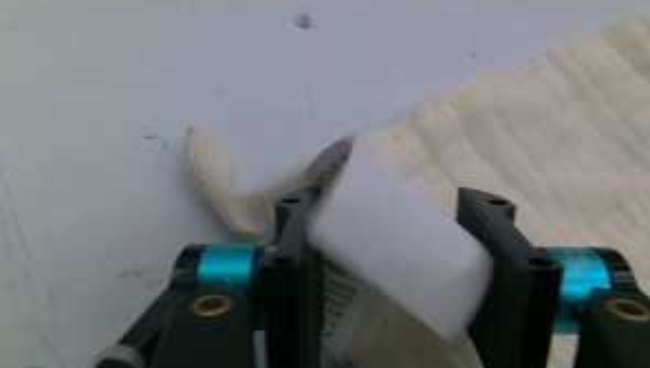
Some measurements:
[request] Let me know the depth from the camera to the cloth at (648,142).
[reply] 14.7 cm.
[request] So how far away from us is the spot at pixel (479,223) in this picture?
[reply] 8.7 cm.
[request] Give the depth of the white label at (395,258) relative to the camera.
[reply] 7.8 cm.
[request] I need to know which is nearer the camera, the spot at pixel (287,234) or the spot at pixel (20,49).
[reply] The spot at pixel (287,234).
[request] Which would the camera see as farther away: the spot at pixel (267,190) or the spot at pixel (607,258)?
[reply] The spot at pixel (267,190).
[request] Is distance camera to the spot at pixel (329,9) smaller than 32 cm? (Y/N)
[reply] Y.
